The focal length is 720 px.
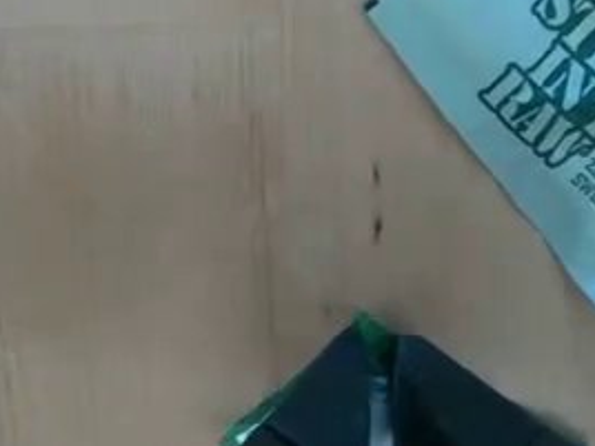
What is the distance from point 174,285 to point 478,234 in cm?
4.4

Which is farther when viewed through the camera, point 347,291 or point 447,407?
point 347,291

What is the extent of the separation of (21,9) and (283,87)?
0.117ft

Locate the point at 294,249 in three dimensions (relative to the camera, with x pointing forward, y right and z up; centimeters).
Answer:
(10.2, -0.1, -0.4)

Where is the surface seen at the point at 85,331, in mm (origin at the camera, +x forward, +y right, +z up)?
(107, -32, -16)

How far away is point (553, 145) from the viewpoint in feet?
0.314

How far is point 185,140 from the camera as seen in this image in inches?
3.86

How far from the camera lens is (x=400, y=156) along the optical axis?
9.8cm

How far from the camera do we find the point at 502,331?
0.105 meters

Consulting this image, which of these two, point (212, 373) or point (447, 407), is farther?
point (212, 373)

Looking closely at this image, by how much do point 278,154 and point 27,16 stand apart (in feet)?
0.123

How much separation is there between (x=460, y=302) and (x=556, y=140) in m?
0.026

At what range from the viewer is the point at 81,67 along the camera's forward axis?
96 millimetres

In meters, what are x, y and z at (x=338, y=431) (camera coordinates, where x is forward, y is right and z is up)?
(0.073, 0.004, -0.021)

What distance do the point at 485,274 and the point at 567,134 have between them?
0.072 ft

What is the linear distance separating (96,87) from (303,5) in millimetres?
29

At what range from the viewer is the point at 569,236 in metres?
0.100

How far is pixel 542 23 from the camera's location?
0.091 metres

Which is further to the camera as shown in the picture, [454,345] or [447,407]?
[454,345]

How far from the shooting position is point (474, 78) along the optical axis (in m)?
0.094

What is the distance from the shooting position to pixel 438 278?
103 millimetres
